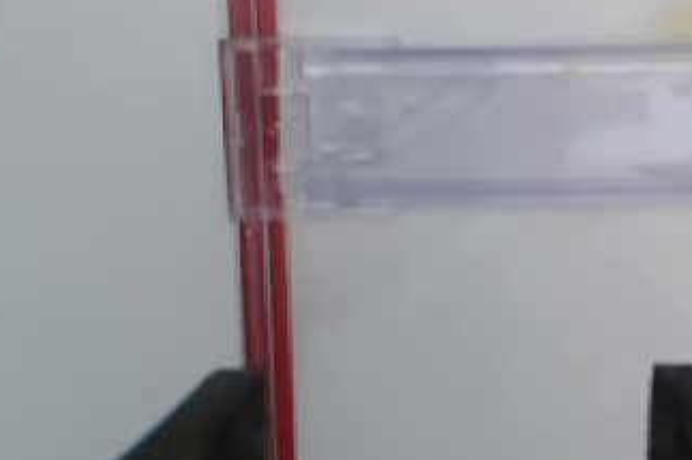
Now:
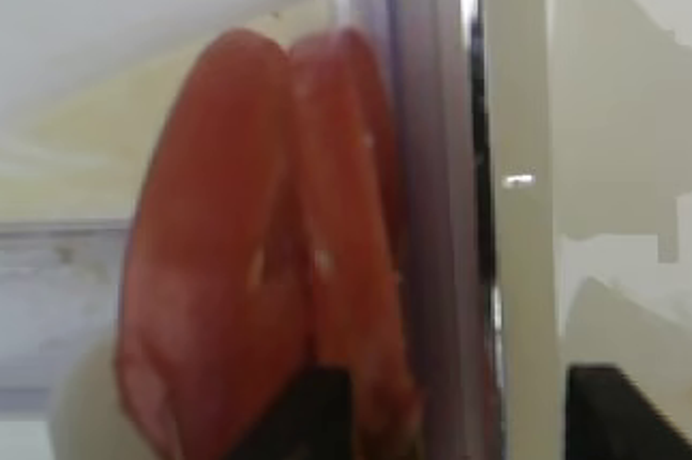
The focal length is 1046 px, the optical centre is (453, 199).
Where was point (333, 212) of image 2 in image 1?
out of view
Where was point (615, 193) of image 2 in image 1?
out of view
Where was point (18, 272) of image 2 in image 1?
out of view
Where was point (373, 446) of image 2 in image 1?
out of view
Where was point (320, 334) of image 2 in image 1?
out of view
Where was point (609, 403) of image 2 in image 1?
on the gripper
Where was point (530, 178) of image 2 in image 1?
out of view
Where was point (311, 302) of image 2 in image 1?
out of view
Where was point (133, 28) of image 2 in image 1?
out of view
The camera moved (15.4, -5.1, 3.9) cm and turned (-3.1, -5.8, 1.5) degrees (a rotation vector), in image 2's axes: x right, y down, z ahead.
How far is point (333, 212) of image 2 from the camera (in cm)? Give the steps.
Same point in image 1: out of view, so can't triangulate
Depth by eye ≈ 11.8 cm
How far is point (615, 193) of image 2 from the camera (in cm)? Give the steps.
Same point in image 1: out of view, so can't triangulate
Depth by eye ≈ 16.6 cm
